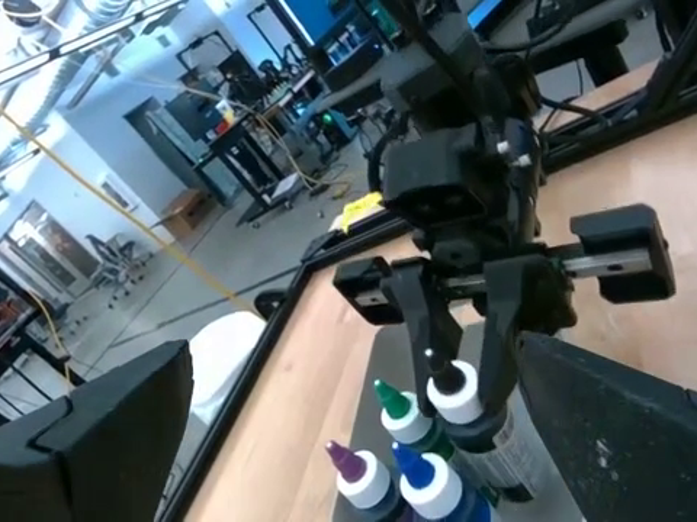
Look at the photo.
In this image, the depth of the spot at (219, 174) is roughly 5.8 m.
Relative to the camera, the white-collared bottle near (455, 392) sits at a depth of 0.2 m.
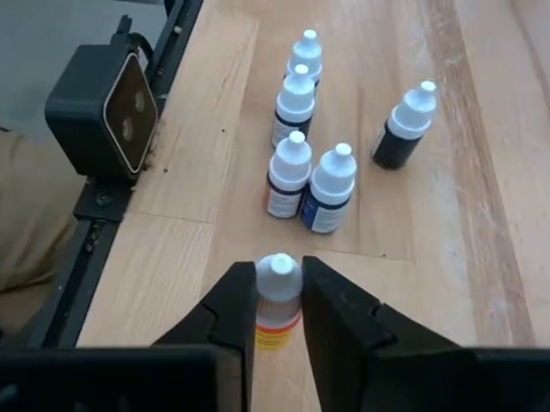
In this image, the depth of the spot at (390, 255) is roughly 0.2 m.
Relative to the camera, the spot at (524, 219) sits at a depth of 0.2 m.
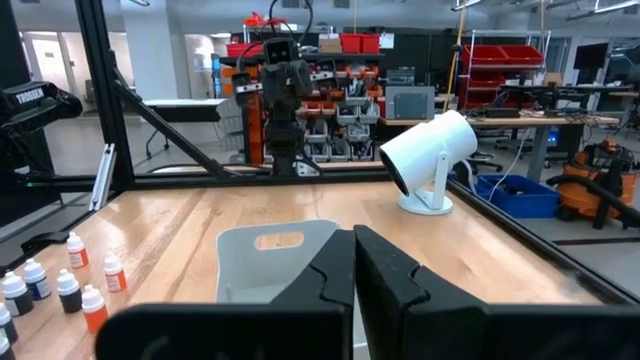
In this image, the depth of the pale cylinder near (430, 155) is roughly 0.6 m.
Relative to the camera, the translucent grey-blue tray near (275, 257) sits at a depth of 0.4 m.
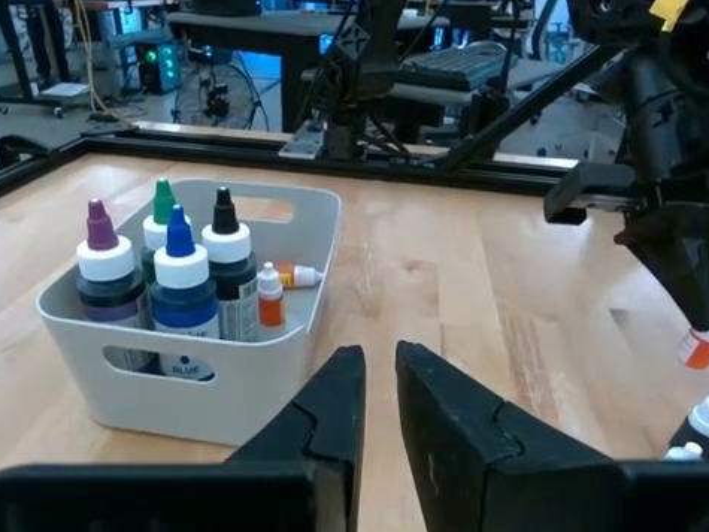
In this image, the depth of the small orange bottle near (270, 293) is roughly 0.3 m.
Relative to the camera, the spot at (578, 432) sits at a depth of 0.3 m.
